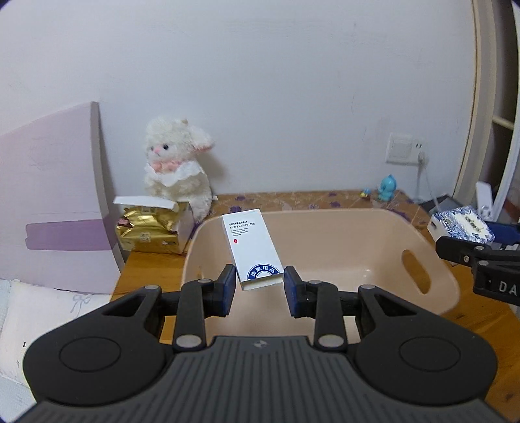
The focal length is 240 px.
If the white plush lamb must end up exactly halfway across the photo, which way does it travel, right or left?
right
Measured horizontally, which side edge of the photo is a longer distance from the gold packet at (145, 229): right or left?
right
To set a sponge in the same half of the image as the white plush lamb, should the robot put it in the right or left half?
left
